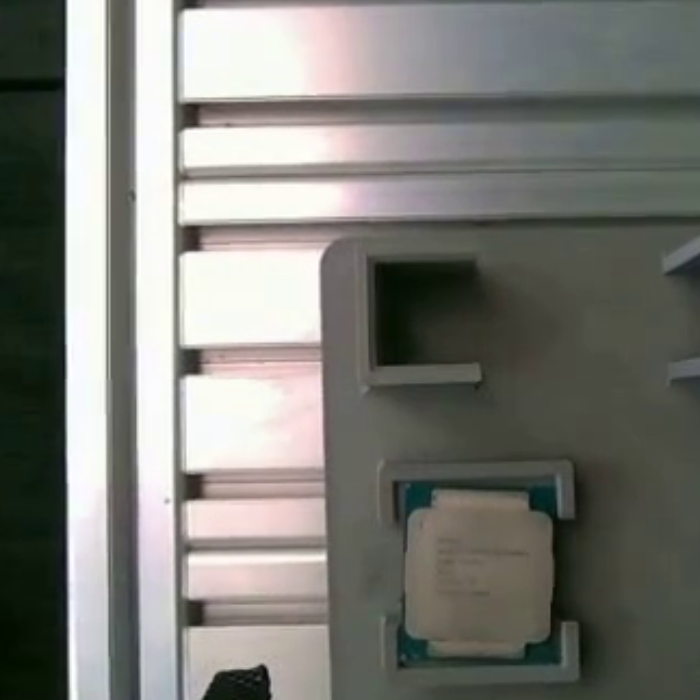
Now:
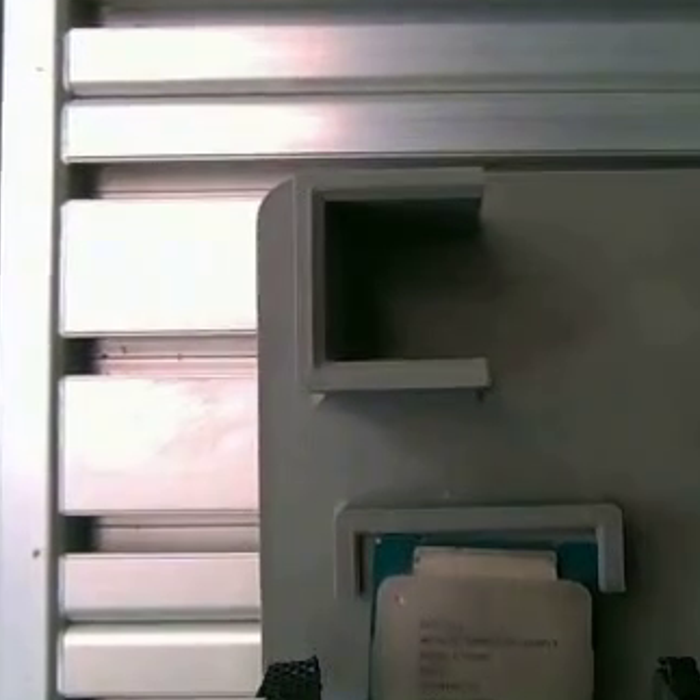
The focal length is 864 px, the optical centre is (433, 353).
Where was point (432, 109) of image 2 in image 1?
[442, 185]
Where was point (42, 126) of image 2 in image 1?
[165, 202]
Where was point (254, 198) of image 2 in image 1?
[318, 248]
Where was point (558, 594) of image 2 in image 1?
[529, 521]
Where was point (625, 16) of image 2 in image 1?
[578, 117]
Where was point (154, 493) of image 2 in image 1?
[250, 457]
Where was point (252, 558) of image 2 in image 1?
[320, 501]
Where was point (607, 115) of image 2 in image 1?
[566, 189]
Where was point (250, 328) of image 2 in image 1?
[315, 341]
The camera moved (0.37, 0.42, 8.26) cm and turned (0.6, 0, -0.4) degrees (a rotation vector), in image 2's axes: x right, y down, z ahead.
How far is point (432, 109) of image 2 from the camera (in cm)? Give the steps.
In image 1: (442, 185)
Lens distortion: small
Corrected for the turn = (442, 185) rotated by (-0.6, 0, 0.4) degrees = (443, 194)
Disparity in y = 194 - 109 = 85 px
Pixels from centre = 194 - 353 = -159 px
Depth = (focal length * move down - pixels from centre * move ahead) / disparity = (864 * 0.42 - (-159) * 8.26) / 85 = (362.88 - (-1313.34)) / 85 = 1676.22 / 85 = 19.7 cm
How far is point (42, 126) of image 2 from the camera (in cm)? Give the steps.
In image 1: (165, 202)
Lens distortion: small
Corrected for the turn = (165, 202) rotated by (-0.6, 0, 0.4) degrees = (167, 209)
Disparity in x = 167 - 42 = 125 px
Pixels from centre = 167 - 433 = -266 px
Depth = (focal length * move right - pixels from centre * move ahead) / disparity = (864 * 0.37 - (-266) * 8.26) / 125 = (319.68 - (-2197.16)) / 125 = 2516.84 / 125 = 20.1 cm
